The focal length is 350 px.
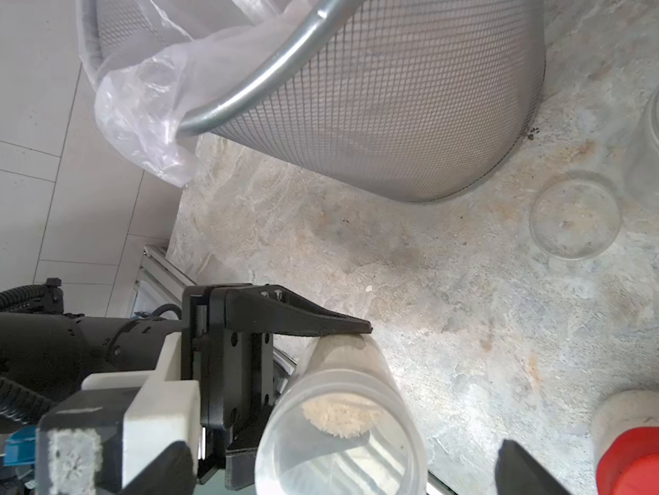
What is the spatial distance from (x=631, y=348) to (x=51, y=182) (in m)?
0.772

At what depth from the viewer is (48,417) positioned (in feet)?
0.388

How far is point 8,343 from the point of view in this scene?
18.0 centimetres

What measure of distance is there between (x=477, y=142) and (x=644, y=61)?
0.511 feet

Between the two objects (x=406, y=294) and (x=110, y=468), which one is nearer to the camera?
(x=110, y=468)

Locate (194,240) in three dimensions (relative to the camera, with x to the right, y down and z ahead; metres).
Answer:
(-0.240, -0.011, 0.636)

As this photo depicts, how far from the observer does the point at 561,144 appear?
0.317m

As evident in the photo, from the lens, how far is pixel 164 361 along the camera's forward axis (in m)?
0.170

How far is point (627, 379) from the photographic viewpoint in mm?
276

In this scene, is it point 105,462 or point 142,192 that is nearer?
point 105,462

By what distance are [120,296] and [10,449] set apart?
2.215 feet

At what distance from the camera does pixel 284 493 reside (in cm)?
11.5

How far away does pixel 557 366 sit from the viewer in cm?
30.3

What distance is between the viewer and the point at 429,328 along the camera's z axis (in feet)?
1.225

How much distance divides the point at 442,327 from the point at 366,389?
10.70 inches

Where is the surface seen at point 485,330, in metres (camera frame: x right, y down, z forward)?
(0.153, 0.077, 0.341)

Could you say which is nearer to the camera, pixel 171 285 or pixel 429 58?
pixel 429 58
